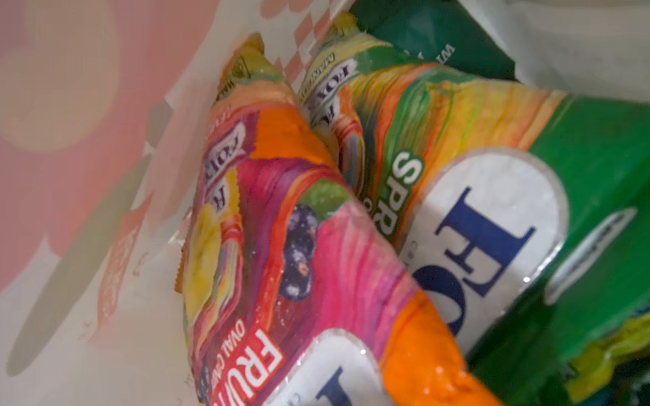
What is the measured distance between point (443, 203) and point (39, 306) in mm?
137

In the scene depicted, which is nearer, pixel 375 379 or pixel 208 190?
pixel 375 379

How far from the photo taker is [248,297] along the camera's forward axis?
3.90 inches

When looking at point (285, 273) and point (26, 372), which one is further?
point (26, 372)

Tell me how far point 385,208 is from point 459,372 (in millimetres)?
59

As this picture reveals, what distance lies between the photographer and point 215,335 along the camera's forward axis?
0.105m

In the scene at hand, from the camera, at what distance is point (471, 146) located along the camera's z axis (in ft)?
0.319

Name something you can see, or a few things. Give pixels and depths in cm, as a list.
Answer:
- orange packet [349, 350]: 7.6 cm

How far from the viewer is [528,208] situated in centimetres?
8.2

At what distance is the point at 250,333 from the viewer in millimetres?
95

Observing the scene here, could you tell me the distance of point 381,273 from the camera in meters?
0.076

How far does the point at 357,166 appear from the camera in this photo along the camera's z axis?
12.8 centimetres

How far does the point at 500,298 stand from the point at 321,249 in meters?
0.047

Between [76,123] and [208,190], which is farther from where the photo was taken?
[208,190]

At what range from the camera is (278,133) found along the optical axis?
113 mm

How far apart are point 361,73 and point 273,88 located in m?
0.039

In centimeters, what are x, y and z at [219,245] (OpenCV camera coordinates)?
(-3.4, 1.4, 11.4)

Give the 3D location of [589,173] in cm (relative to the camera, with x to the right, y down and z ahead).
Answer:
(6.0, -0.6, 7.6)
